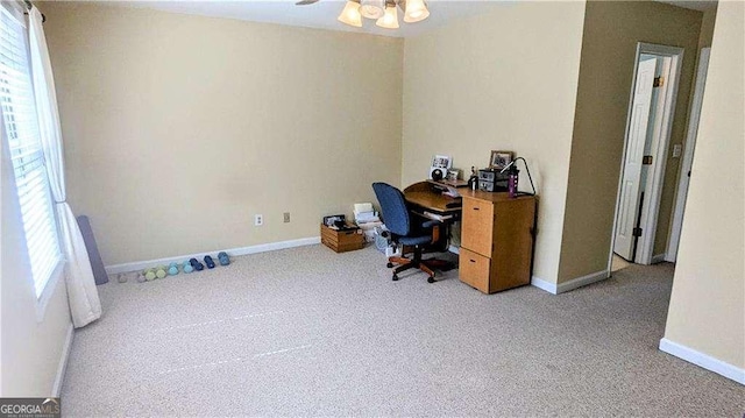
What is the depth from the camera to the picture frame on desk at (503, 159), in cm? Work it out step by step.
Opposite edges: (489, 159), (513, 159)
Physical size across the view ≈ 20.9 cm
Apparent size = 513 - 489 = 24 px
Focal length ≈ 410 px
Depth = focal length × physical size / apparent size = 410 × 20.9 / 24 = 357.0 cm
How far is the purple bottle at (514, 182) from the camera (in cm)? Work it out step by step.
Opposite edges: (514, 164), (512, 197)
Physical size across the view ≈ 26.5 cm
Apparent size = √((514 - 512)² + (197 - 164)²) = 33 px
Depth = focal length × physical size / apparent size = 410 × 26.5 / 33 = 329.2 cm
